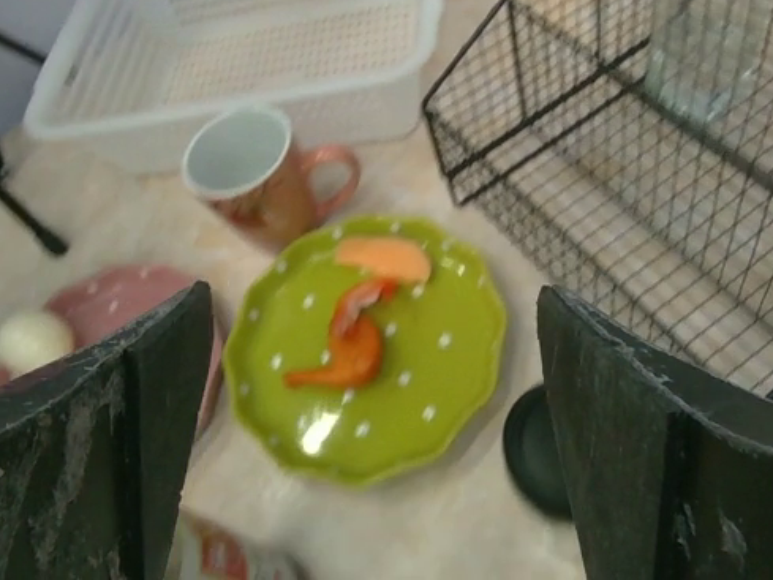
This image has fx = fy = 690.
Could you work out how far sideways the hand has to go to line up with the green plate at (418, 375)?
2.1 centimetres to the right, roughly.
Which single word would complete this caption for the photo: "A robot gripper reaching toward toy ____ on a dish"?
Shrimp
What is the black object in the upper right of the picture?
It is a wire mesh basket or rack.
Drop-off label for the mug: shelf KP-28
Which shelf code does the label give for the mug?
The label gives shelf KP-28 for the mug.
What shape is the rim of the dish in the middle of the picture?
Round with scalloped edges
